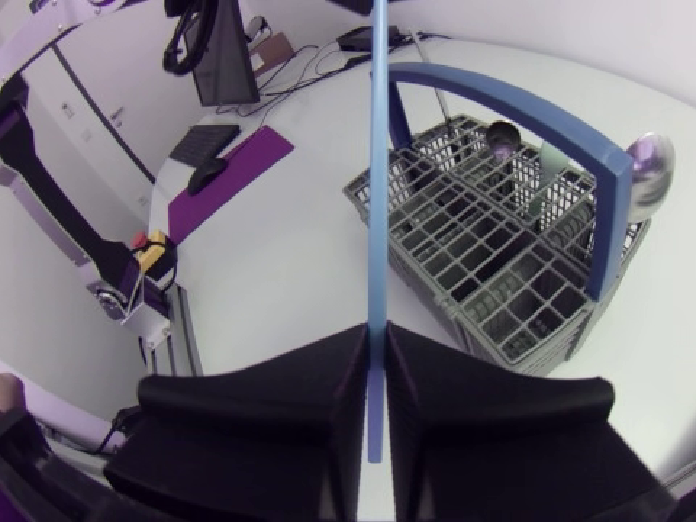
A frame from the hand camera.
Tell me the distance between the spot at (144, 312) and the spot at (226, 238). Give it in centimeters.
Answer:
21.4
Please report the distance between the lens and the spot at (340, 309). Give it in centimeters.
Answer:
37.3
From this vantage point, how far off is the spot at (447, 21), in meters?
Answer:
0.717
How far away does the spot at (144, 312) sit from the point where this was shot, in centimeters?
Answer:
40.3
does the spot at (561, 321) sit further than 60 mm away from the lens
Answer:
Yes.
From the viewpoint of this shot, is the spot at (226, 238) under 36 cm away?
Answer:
No.
